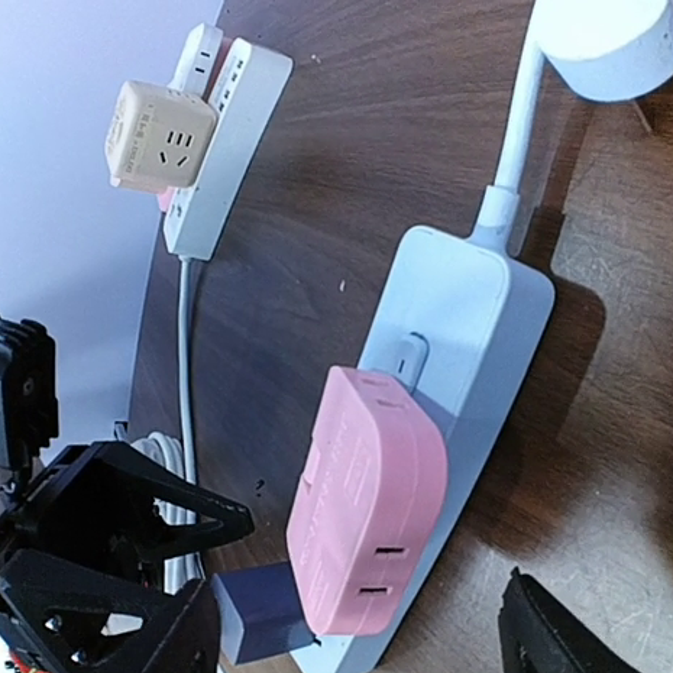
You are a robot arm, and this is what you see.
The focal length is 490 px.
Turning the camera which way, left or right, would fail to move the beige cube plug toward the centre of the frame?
Right

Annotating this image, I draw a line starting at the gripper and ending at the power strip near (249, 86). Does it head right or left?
Left

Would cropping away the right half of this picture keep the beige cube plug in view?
Yes

